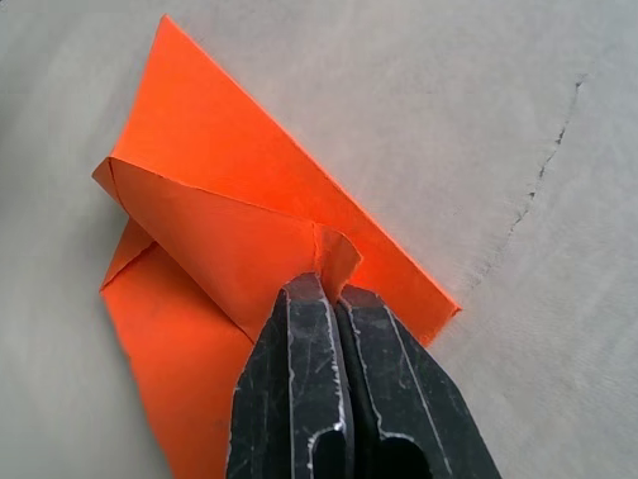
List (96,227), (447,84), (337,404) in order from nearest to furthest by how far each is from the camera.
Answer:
(337,404) → (447,84) → (96,227)

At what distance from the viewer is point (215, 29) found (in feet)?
0.485

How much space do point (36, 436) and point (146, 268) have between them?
0.214 ft

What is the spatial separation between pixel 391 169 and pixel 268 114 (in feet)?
0.133

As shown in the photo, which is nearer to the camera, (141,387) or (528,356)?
(528,356)

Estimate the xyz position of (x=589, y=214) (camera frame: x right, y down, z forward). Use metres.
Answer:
(0.045, -0.004, 0.084)

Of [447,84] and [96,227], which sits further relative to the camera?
[96,227]

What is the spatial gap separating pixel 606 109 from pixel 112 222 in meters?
0.132

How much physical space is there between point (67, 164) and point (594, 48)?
0.165 m

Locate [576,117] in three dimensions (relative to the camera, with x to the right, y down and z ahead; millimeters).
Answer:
(45, -22, 89)

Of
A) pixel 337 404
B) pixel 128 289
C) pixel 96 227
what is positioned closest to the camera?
pixel 337 404

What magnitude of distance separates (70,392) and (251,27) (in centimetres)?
11.9

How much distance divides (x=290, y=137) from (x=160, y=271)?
0.050 m

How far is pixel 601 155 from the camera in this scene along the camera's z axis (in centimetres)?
8.5

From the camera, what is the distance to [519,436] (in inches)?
3.18

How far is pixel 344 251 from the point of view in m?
0.107

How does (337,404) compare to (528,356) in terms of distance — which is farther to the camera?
(528,356)

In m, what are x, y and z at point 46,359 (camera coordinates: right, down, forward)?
(-0.086, 0.038, 0.152)

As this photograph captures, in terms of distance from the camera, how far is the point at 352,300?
0.092 m

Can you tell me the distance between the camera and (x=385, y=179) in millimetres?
106

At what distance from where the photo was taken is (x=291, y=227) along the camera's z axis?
0.364ft

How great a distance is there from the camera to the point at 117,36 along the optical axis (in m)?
0.179

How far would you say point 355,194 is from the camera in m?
0.108
